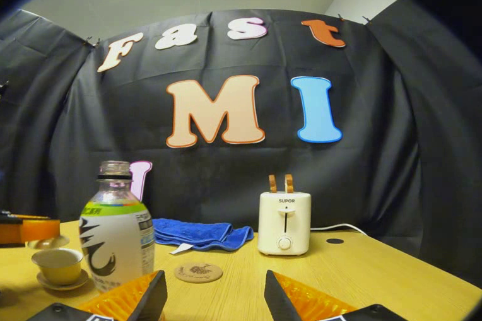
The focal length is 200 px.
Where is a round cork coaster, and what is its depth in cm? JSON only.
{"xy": [197, 272], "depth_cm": 37.9}
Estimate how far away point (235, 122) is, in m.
0.727
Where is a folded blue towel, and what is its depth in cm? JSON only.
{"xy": [202, 233], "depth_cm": 63.0}
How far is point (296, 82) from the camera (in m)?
0.663
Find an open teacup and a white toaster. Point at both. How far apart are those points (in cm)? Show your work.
Open teacup: pixel (57, 263), depth ≈ 19.9 cm
White toaster: pixel (284, 223), depth ≈ 44.9 cm
Difference across the image ≈ 38.2 cm
Depth difference = 44.9 − 19.9 = 25.0 cm
Total distance = √(difference across the image² + depth difference²) = √(38.2² + 25.0²) = 45.7 cm
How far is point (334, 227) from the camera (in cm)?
67.0
